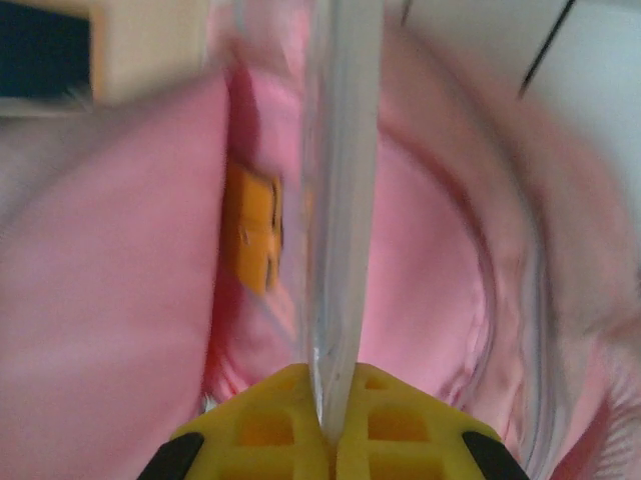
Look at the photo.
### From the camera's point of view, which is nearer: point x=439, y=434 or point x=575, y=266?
Point x=439, y=434.

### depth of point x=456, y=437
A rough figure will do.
60 millimeters.

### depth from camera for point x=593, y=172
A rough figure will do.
188 millimeters.

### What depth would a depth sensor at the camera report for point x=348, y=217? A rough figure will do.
69 millimeters.

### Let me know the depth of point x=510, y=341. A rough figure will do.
221 millimeters.

